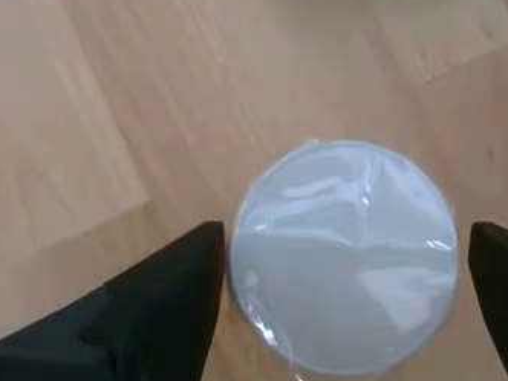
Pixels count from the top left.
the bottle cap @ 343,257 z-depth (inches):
3.8
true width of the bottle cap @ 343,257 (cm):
4.5
